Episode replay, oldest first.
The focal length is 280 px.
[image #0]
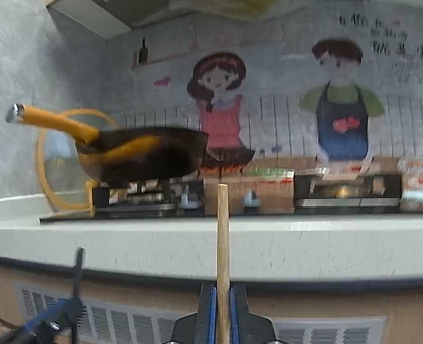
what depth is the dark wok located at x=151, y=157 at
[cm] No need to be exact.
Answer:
approx. 54 cm
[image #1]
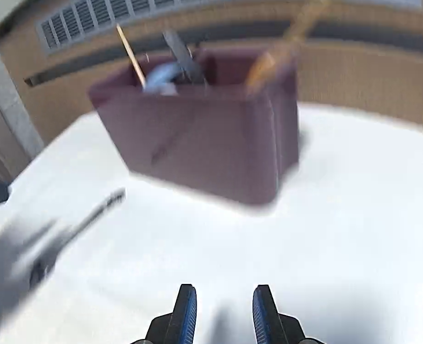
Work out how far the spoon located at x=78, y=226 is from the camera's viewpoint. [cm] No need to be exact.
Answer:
approx. 26 cm
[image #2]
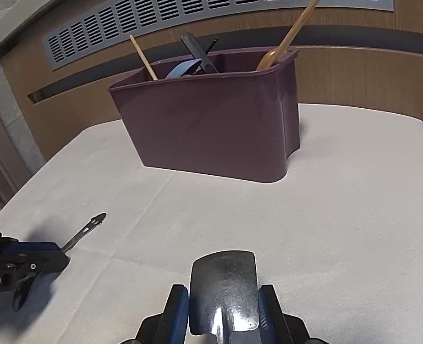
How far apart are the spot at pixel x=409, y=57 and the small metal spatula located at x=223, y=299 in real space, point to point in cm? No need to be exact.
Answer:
approx. 35 cm
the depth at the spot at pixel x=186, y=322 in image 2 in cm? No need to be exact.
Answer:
approx. 10 cm
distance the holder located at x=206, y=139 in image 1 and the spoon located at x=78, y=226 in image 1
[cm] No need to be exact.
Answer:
approx. 16 cm
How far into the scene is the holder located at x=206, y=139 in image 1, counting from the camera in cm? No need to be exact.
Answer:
approx. 20 cm
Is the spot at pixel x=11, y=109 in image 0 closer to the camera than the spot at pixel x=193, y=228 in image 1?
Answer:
no
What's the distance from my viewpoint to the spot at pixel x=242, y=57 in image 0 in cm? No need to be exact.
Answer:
approx. 87 cm
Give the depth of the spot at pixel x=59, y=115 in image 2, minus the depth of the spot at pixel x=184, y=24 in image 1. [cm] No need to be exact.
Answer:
24 cm
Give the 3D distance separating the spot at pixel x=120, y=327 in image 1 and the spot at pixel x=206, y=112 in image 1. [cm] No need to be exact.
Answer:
approx. 16 cm
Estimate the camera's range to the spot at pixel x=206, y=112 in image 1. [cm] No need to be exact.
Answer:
approx. 18 cm
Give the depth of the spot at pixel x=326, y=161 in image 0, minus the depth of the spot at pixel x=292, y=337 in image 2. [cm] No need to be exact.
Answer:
72 cm
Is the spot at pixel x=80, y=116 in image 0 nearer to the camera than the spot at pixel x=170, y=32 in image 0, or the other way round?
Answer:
the spot at pixel x=80, y=116 in image 0
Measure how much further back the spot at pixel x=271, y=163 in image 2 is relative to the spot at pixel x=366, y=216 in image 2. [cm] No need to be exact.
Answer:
approx. 5 cm
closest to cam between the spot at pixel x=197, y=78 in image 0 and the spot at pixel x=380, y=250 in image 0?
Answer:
the spot at pixel x=380, y=250 in image 0
